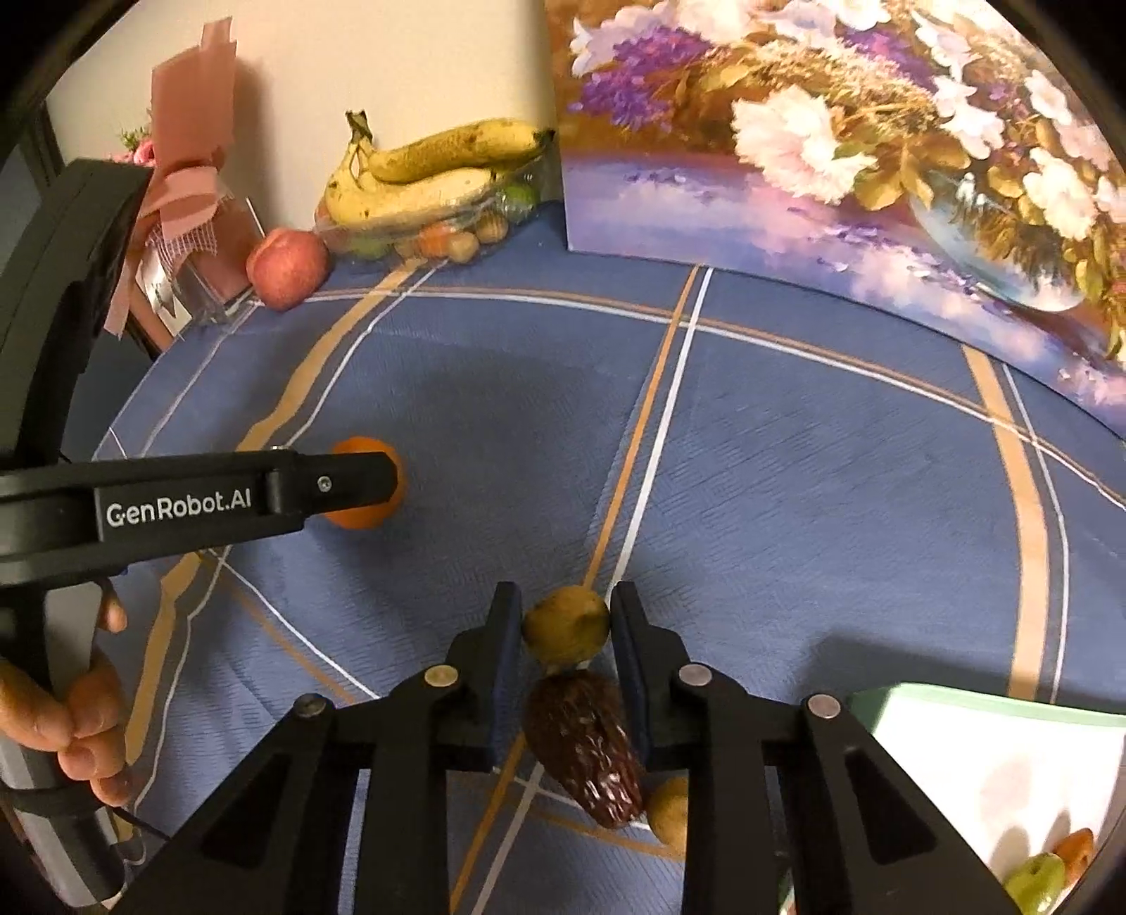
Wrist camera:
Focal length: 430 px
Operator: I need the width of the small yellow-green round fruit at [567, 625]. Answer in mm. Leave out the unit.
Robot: 25
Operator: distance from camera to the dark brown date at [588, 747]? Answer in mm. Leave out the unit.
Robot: 104
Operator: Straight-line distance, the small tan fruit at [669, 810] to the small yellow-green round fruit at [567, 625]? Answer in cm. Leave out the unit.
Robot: 6.5
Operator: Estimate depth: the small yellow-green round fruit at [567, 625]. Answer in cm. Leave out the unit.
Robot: 11.1
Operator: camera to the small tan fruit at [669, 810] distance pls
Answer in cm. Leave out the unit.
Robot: 9.4
